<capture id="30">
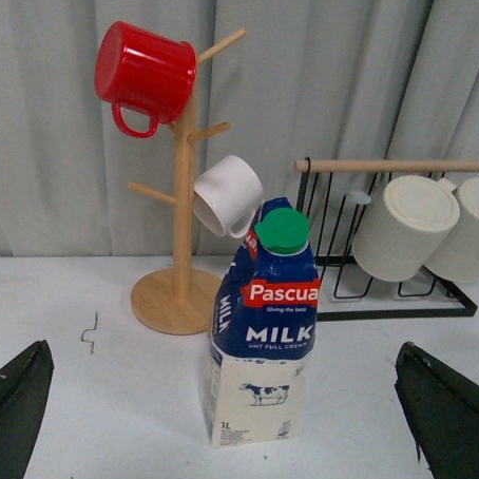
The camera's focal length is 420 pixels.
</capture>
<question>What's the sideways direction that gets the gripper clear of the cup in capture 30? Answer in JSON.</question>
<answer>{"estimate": "right"}</answer>
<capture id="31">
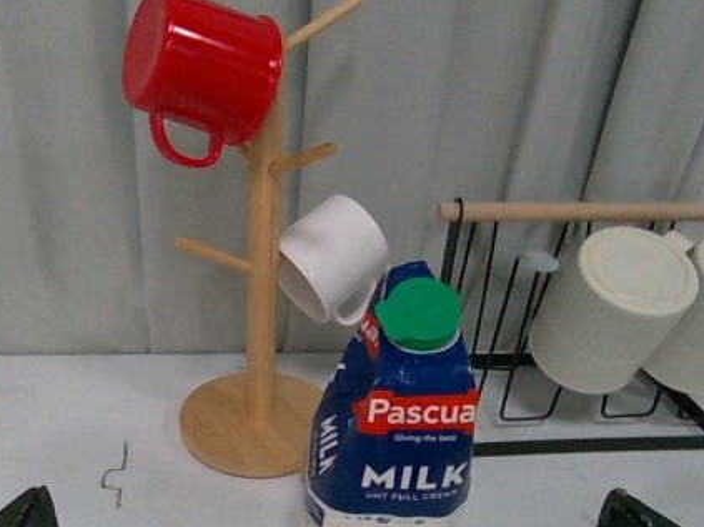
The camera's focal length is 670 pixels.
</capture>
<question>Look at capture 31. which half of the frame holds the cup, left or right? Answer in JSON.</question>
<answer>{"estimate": "left"}</answer>
